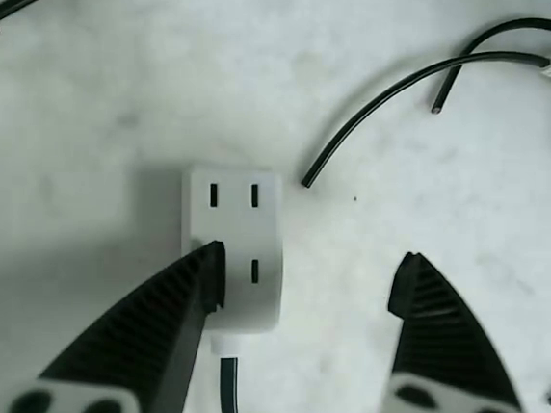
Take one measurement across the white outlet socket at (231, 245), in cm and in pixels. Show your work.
Physical size ≈ 5.1 cm
Endpoints: (231, 168), (231, 332)
Size in pixels = 332 - 168 = 164 px
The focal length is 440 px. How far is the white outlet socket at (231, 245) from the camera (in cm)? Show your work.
Depth = focal length · physical size / size in pixels = 440 · 5.1 / 164 = 13.7 cm
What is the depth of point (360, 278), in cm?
16.2
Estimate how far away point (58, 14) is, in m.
0.142
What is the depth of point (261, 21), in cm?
16.4
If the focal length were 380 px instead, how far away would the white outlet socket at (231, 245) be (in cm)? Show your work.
Depth = focal length · physical size / size in pixels = 380 · 5.1 / 164 = 11.8 cm
